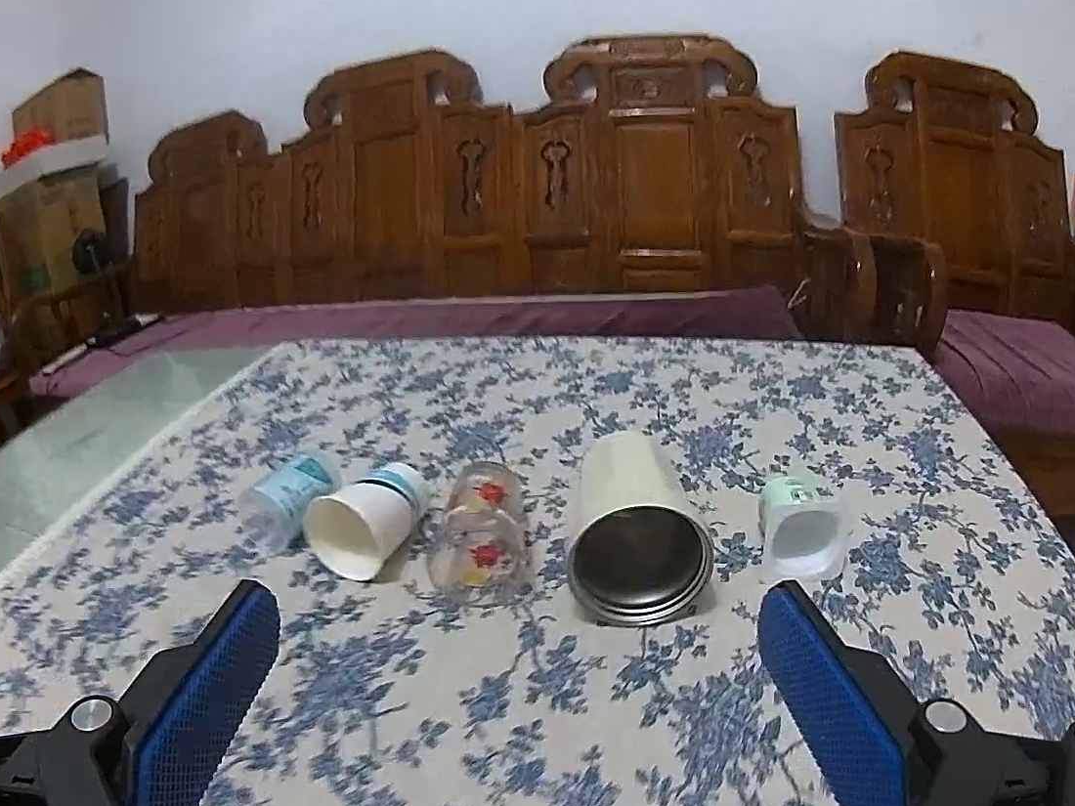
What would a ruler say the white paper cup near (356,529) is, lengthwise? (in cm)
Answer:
10.1
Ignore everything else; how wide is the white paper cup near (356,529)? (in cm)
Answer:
5.9
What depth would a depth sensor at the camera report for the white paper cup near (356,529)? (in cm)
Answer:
41.5
